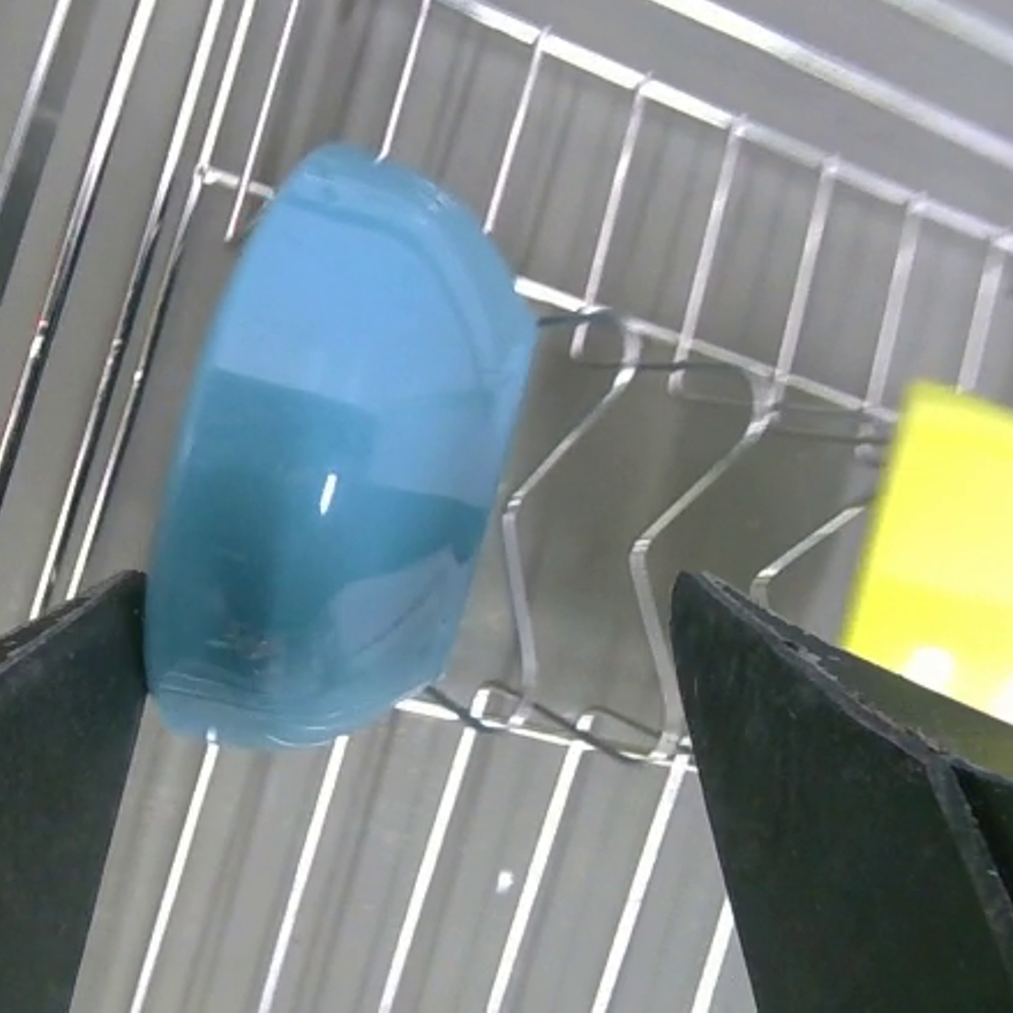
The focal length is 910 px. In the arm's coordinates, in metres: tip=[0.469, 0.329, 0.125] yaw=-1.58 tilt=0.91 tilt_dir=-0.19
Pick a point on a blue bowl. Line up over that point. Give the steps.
Blue bowl: at (347, 430)
Spot straight below the gripper: (413, 589)
Offset right in the image ≈ -0.013 m
Offset up in the image ≈ 0.026 m
Image right, in the arm's axes = (cos(yaw), sin(yaw)) = (cos(-1.58), sin(-1.58)) = (-0.009, -1.000)
Image up, in the arm's axes = (-sin(yaw), cos(yaw)) = (1.000, -0.009)
Move = offset right × image right + offset up × image up = -0.013 × (-0.009, -1.000) + 0.026 × (1.000, -0.009) = (0.026, 0.013) m
New position = tip + move = (0.469, 0.329) + (0.026, 0.013) = (0.495, 0.342) m
Distance to move = √(0.026² + 0.013²) = 0.029 m
Lined up already (within 0.02 m)? 0.029 ≥ 0.02, so no
